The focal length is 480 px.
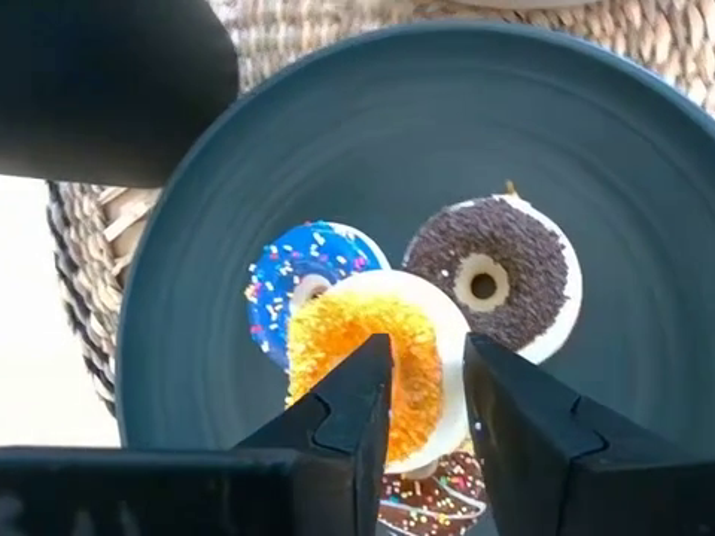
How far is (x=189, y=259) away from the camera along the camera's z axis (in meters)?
0.164

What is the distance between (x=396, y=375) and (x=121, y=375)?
10.0 cm

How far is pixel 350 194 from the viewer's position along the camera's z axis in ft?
0.522

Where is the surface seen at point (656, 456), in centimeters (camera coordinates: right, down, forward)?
(3.5, 2.2, 5.5)

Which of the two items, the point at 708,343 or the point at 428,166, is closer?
the point at 708,343

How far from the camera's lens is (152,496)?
0.116 feet

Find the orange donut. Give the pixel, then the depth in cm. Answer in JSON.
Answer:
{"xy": [413, 381], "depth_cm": 10.3}

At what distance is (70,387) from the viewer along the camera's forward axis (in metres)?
0.206

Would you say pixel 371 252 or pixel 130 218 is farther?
pixel 130 218

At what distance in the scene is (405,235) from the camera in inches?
5.99

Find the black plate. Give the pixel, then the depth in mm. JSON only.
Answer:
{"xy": [677, 194], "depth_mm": 121}

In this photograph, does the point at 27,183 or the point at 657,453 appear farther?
the point at 27,183

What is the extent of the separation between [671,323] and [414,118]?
94mm

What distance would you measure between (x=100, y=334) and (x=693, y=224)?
0.211 metres

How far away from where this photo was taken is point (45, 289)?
21.8cm

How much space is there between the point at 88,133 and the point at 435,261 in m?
0.107

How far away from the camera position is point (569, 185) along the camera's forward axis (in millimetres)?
138

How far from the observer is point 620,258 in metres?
0.132

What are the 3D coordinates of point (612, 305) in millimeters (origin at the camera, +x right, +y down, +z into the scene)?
(71, 11, 131)
